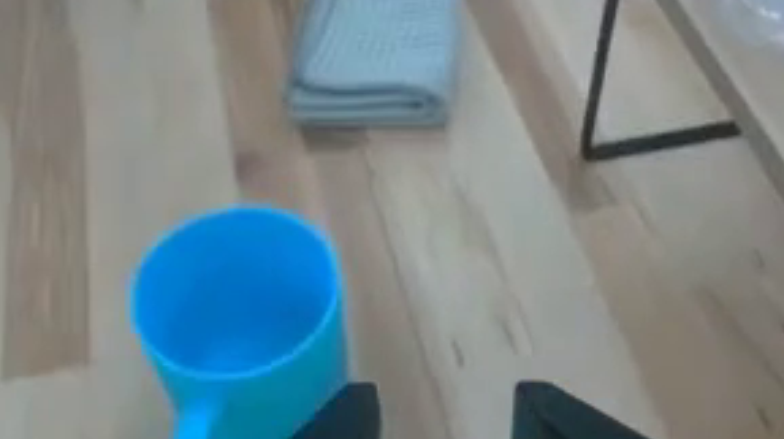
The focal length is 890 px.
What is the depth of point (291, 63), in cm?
58.0
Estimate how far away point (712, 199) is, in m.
0.488
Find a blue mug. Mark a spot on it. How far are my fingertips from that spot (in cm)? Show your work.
Where the fingertips would meet: at (446, 413), depth ≈ 10.9 cm
Blue mug: at (234, 294), depth ≈ 41.3 cm
Ahead = object depth - fingertip depth = 41.3 - 10.9 = 30.4 cm
Right of the fingertips ≈ -7.0 cm
Down from the fingertips ≈ -0.4 cm
Distance = √(ahead² + right² + down²) = √(30.4² + (-7.0)² + (-0.4)²) = 31.2 cm
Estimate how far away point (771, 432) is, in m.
0.400
